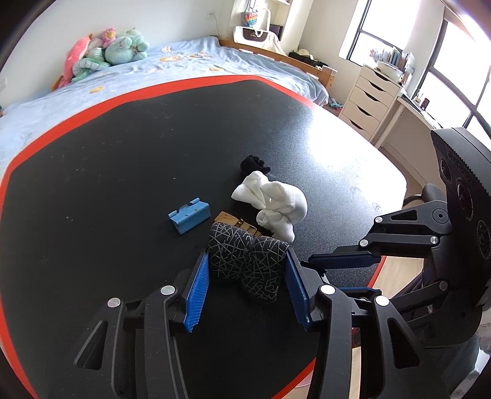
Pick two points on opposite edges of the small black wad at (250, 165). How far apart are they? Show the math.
Real span ≈ 2.6 cm
Edges: (239, 166), (264, 164)
Span in pixels = sqrt((264 - 239)^2 + (166 - 164)^2) = 25 px
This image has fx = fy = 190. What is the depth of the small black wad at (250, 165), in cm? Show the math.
Depth = focal length * real span / span in pixels = 190 * 2.6 / 25 = 19.8 cm
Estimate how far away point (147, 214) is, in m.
0.152
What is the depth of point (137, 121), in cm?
23.3
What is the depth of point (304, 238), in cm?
16.9
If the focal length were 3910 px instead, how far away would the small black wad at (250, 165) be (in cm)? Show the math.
Depth = focal length * real span / span in pixels = 3910 * 2.6 / 25 = 406.6 cm
